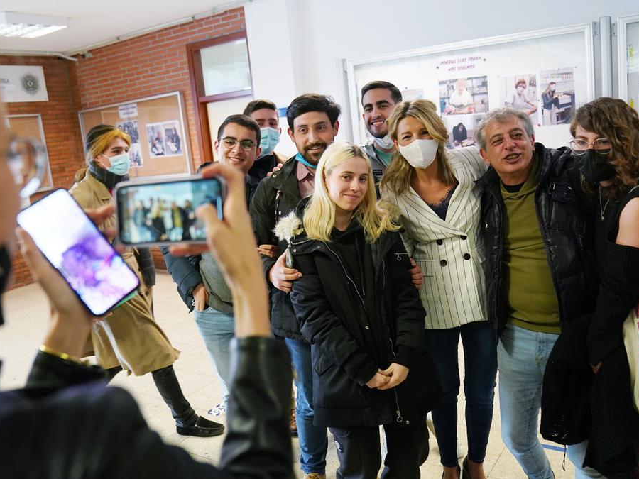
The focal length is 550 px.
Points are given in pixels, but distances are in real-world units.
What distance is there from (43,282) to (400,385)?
1.45 metres

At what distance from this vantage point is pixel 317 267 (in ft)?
7.01

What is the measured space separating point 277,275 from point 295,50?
444 centimetres

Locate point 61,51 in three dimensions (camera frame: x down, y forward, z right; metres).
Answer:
(-2.84, 8.49, -3.90)

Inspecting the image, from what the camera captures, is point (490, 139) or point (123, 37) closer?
point (490, 139)

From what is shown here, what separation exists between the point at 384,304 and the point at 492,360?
1.89 feet

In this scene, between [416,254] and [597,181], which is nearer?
[597,181]

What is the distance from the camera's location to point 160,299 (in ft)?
21.6

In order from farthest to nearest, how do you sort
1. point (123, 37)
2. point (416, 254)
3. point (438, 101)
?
point (123, 37), point (438, 101), point (416, 254)

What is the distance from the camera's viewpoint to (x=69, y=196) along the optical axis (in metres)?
1.16

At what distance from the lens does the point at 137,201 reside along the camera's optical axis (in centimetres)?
97

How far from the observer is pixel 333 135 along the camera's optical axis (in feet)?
9.14

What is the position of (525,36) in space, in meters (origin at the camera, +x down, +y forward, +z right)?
(-1.75, 4.72, 1.78)

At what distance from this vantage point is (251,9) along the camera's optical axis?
6.36 m

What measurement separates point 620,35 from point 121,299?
4.61m

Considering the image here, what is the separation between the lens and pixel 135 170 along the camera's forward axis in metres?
8.44

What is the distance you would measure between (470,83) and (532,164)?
10.5 ft

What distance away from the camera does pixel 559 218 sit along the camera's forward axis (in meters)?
1.98

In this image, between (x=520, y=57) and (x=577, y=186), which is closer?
(x=577, y=186)

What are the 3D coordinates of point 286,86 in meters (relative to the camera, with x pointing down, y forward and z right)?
(-1.70, 6.17, -0.36)

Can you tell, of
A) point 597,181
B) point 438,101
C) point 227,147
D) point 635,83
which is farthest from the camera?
point 438,101

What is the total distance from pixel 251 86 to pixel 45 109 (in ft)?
12.3

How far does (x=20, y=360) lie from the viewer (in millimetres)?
4924
